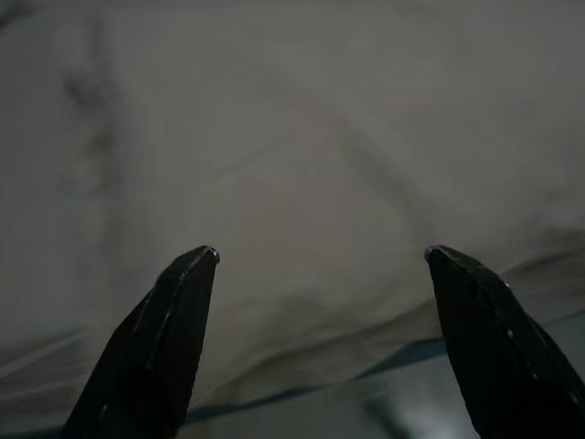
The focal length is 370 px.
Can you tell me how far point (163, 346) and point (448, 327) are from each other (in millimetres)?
71

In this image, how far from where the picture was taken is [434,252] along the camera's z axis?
4.28 inches

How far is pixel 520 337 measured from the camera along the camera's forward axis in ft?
0.233

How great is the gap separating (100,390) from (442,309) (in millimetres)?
86

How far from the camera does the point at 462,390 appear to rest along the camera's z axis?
89 millimetres

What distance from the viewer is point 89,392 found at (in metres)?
0.063

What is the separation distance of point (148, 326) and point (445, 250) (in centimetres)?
7.9

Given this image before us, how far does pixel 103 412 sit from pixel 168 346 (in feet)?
0.055

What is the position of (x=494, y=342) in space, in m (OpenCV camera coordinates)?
(0.040, 0.025, 0.075)

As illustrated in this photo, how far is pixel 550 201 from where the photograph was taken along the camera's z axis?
268 millimetres

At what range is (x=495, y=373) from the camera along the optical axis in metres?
0.074

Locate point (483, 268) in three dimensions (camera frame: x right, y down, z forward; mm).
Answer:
(45, 12, 89)

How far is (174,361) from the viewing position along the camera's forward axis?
78mm

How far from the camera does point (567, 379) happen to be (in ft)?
0.209

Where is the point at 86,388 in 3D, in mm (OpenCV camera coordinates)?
(-37, 30, 64)

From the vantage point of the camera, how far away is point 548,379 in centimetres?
6.3
